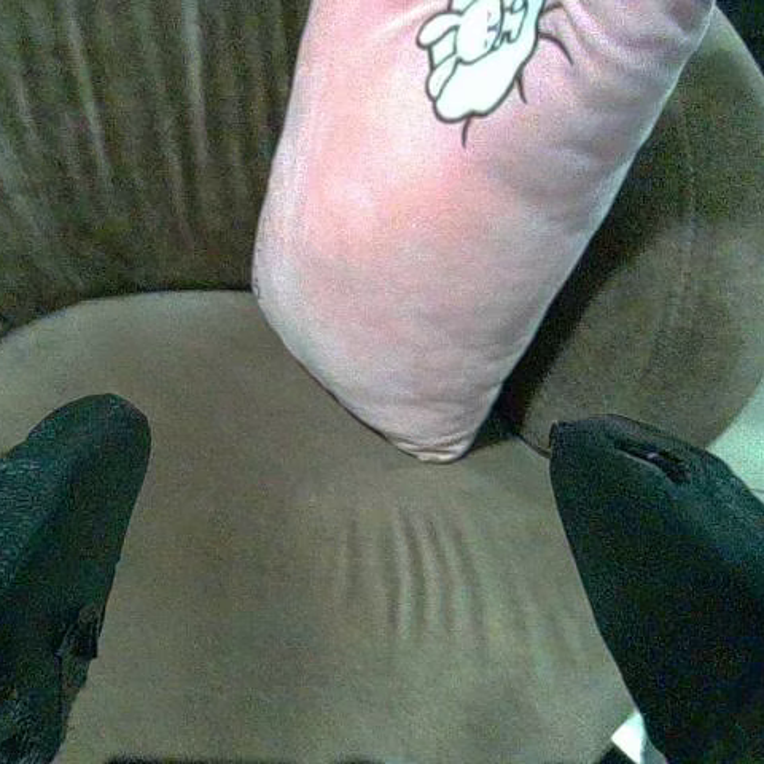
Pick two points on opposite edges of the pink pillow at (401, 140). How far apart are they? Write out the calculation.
Actual size ≈ 22.6 cm
Opposite edges: (293, 82), (587, 241)
Size in pixels = √((587 − 293)² + (241 − 82)²) = 334 px
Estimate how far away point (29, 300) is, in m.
0.643
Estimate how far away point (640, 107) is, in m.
0.315
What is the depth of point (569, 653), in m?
0.441
